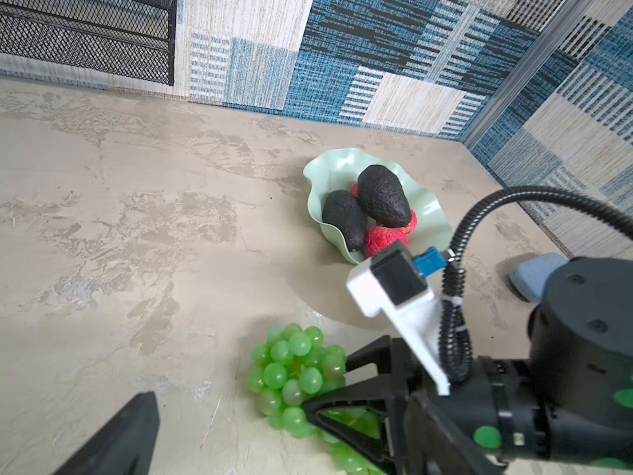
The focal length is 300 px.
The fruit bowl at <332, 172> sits 16 inches from the gripper's fingertips.
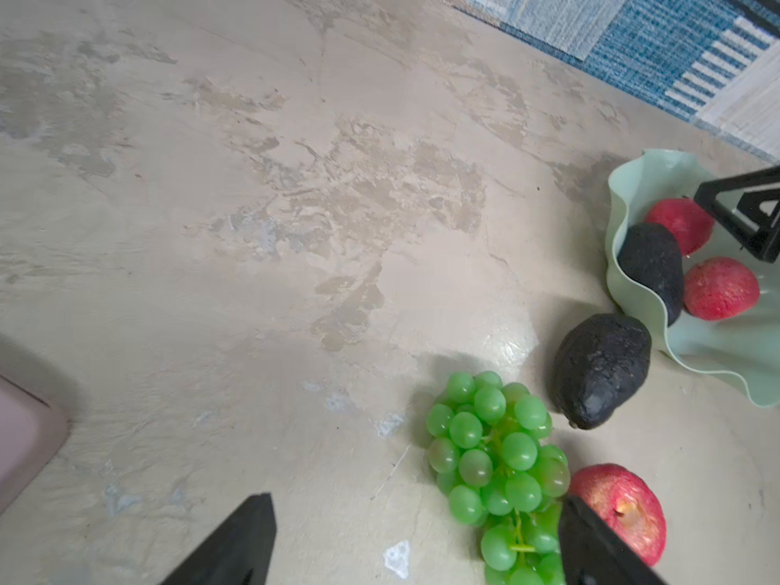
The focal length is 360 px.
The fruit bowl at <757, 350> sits 16 inches from the gripper's fingertips.
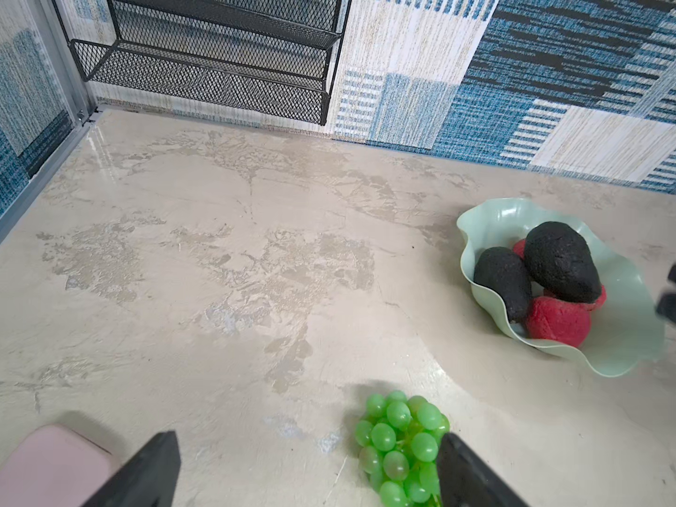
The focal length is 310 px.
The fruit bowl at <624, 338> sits 17 inches from the gripper's fingertips.
